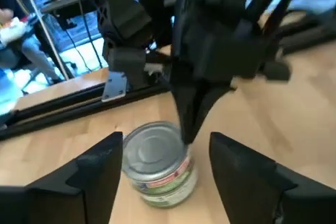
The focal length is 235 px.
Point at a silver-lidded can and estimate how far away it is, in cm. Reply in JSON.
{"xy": [158, 164], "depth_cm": 25.2}
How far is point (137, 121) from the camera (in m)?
0.404
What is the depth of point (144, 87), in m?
0.452
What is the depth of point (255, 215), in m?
0.072
